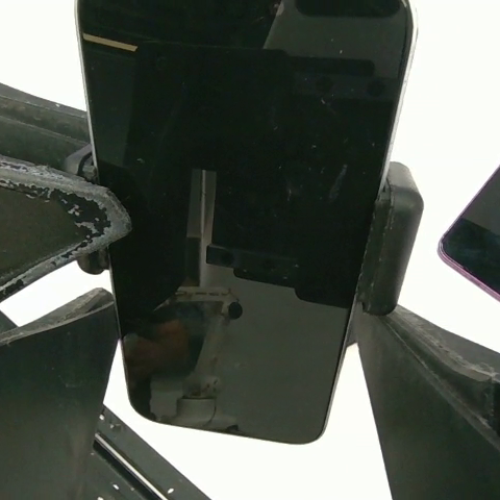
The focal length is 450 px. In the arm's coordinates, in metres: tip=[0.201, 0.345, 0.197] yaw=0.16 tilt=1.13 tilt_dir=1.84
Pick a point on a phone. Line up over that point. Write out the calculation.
Phone: at (244, 208)
Going straight down, the gripper lands at: (237, 303)
Error right in the image ~ 0.013 m
Error up in the image ~ 0.017 m
Image right, in the arm's axes = (cos(yaw), sin(yaw)) = (cos(0.16), sin(0.16)) = (0.987, 0.159)
Image up, in the arm's axes = (-sin(yaw), cos(yaw)) = (-0.159, 0.987)
Move = error right * image right + error up * image up = 0.013 * (0.987, 0.159) + 0.017 * (-0.159, 0.987) = (0.010, 0.019) m
New position = tip + move = (0.201, 0.345) + (0.010, 0.019) = (0.211, 0.364) m
Distance to move = sqrt(0.010**2 + 0.019**2) = 0.021 m
Already lined up (within 0.02 m)? 0.021 >= 0.02, so no
